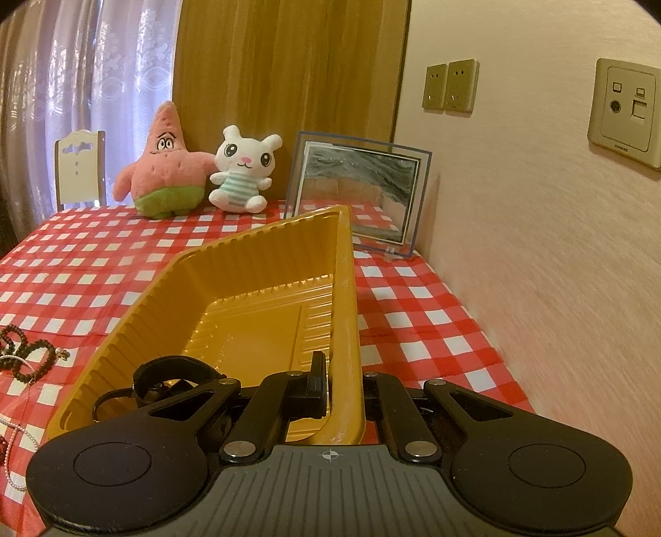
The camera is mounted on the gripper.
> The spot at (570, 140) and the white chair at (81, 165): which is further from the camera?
That's the white chair at (81, 165).
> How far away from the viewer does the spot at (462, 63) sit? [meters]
It's about 0.330 m away.
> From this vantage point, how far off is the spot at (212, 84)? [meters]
It's roughly 0.511 m from the lens.
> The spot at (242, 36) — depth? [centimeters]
It's 46.4 cm away.
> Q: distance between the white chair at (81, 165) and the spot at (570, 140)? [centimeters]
It comes to 180.3 cm.
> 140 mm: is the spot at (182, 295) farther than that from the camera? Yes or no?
yes
